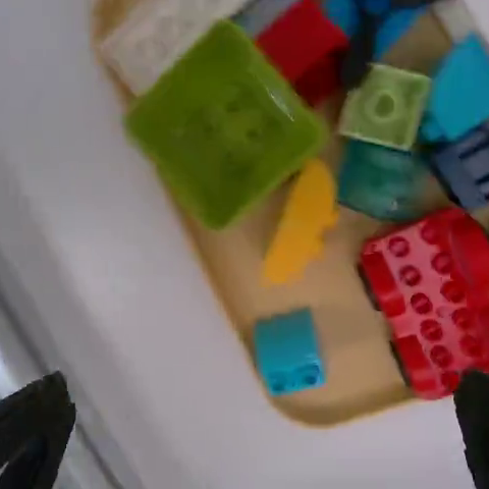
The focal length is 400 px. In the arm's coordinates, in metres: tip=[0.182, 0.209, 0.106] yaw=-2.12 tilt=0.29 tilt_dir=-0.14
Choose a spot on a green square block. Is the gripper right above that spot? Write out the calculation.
Green square block: at (226, 124)
Spot straight below the gripper: (290, 275)
Offset right in the picture ≈ -0.031 m
Offset up in the picture ≈ 0.074 m
Picture right, in the arm's axes = (cos(yaw), sin(yaw)) = (cos(-2.12), sin(-2.12)) = (-0.522, -0.853)
Picture up, in the arm's axes = (-sin(yaw), cos(yaw)) = (0.853, -0.522)
Move = offset right × picture right + offset up × picture up = -0.031 × (-0.522, -0.853) + 0.074 × (0.853, -0.522) = (0.079, -0.012) m
New position = tip + move = (0.182, 0.209) + (0.079, -0.012) = (0.261, 0.197) m
Distance to move = √(0.079² + (-0.012)²) = 0.080 m
Lined up (within 0.02 m)? 0.080 ≥ 0.02, so no
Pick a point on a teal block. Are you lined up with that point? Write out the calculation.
Teal block: at (377, 182)
Spot straight below the gripper: (290, 275)
Offset right in the picture ≈ 0.041 m
Offset up in the picture ≈ 0.046 m
Picture right, in the arm's axes = (cos(yaw), sin(yaw)) = (cos(-2.12), sin(-2.12)) = (-0.522, -0.853)
Picture up, in the arm's axes = (-sin(yaw), cos(yaw)) = (0.853, -0.522)
Move = offset right × picture right + offset up × picture up = 0.041 × (-0.522, -0.853) + 0.046 × (0.853, -0.522) = (0.018, -0.059) m
New position = tip + move = (0.182, 0.209) + (0.018, -0.059) = (0.200, 0.150) m
Distance to move = √(0.018² + (-0.059)²) = 0.062 m
Lined up (within 0.02 m)? 0.062 ≥ 0.02, so no
